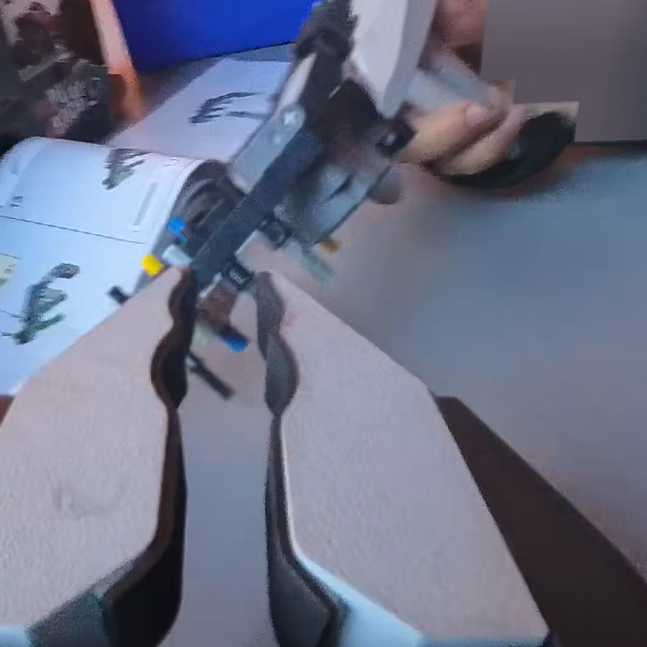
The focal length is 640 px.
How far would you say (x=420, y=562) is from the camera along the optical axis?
0.073 m

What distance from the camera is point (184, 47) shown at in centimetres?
49.6

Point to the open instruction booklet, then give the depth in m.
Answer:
[45, 232], 0.293 m

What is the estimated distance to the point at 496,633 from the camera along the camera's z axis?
6.7 cm

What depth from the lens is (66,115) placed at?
0.377m

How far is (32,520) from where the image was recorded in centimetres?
7.0

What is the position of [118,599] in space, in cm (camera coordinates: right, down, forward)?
(-2.2, 2.9, 6.5)

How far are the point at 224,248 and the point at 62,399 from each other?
85 mm

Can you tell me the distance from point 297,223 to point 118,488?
11.3 centimetres

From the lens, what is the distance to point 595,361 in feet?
0.815

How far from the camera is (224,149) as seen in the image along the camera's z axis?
1.265 feet

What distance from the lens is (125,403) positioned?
0.089m

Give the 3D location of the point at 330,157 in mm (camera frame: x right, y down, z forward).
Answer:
(-1, -45, 174)

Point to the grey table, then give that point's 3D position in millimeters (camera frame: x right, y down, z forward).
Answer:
(580, 356), at (89, 12, 250)
